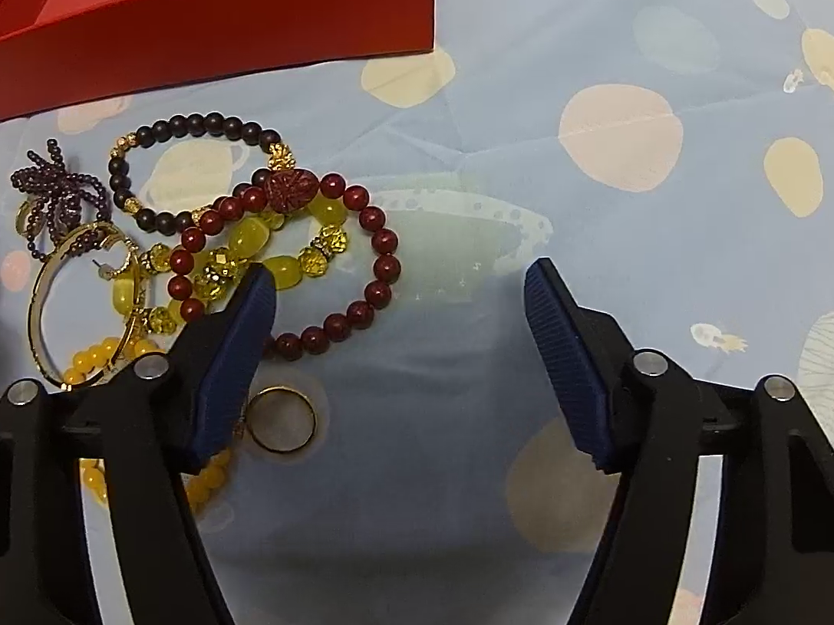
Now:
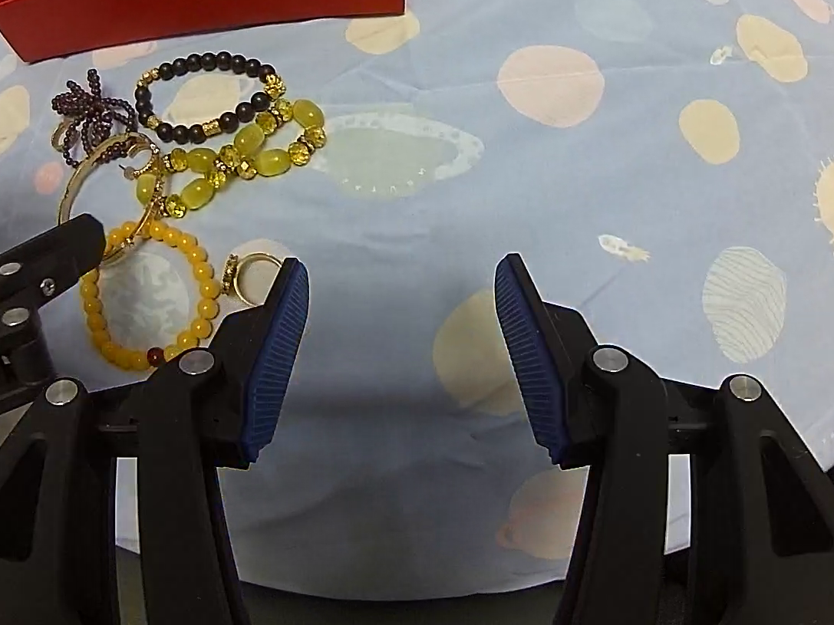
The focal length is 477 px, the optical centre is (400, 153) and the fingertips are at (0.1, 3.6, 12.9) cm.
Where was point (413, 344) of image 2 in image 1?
[481, 484]
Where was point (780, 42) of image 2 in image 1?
out of view
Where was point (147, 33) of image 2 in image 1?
[124, 86]
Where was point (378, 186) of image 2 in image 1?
[422, 292]
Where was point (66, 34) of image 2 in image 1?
[29, 89]
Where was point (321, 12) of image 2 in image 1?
[330, 53]
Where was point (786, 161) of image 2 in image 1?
out of view
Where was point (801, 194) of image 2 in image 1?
out of view
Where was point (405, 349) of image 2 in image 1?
[471, 490]
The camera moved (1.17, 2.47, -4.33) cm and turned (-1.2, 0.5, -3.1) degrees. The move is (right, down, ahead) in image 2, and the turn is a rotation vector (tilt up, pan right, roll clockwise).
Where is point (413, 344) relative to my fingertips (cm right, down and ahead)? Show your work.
Same point in image 1: (481, 484)
Lens distortion: too large to triangulate
Depth ≈ 14.9 cm
Right of the camera ≈ 0.4 cm
Down from the camera ≈ 6.4 cm
Offset = (right, down, depth) − fingertips = (0.4, 6.4, 14.9) − (0.1, 3.6, 12.9) = (0.3, 2.8, 2.0) cm
Is that point where the fingertips would close? no
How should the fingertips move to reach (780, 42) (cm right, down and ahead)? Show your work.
Same point in image 1: out of view, so can't triangulate
Depth ≈ 21.1 cm
Right of the camera ≈ 22.6 cm
Down from the camera ≈ -6.6 cm
Offset = (right, down, depth) − fingertips = (22.6, -6.6, 21.1) − (0.1, 3.6, 12.9) = (22.5, -10.2, 8.2) cm
Is that point where the fingertips would close? no
